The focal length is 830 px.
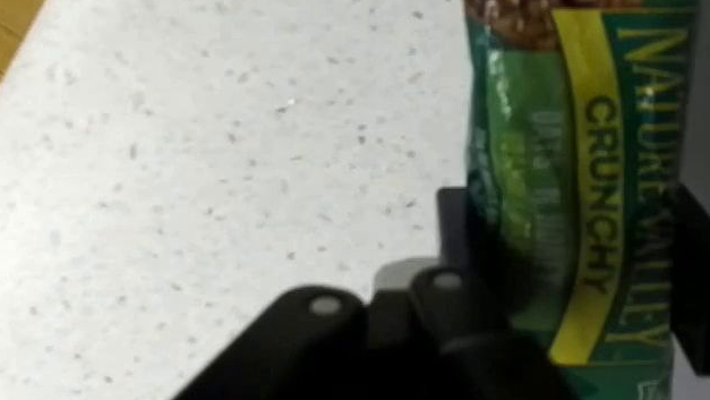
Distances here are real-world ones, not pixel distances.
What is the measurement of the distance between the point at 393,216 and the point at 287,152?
0.036 metres

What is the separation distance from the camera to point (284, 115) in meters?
0.232

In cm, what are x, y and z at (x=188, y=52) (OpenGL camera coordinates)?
(-4.5, 4.1, -22.8)

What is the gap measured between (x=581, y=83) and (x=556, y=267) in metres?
0.034

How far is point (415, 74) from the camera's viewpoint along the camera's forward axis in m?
0.224

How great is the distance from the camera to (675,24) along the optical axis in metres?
0.132

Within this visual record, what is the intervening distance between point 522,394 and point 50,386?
0.218m

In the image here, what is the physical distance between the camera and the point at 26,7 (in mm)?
1126

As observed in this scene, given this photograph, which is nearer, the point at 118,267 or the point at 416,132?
the point at 416,132

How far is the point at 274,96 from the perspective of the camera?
231 millimetres

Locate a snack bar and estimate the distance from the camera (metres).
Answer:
[593,91], 0.135 metres

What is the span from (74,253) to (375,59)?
0.109m

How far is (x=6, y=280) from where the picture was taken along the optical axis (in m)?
0.261

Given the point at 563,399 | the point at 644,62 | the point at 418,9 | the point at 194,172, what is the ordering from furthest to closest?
the point at 194,172
the point at 418,9
the point at 644,62
the point at 563,399

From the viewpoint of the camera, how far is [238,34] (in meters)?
0.225

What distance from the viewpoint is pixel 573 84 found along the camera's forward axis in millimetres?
136

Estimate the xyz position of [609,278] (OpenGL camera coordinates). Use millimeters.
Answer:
(46, -14, -146)

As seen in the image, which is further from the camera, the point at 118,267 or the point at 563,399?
the point at 118,267
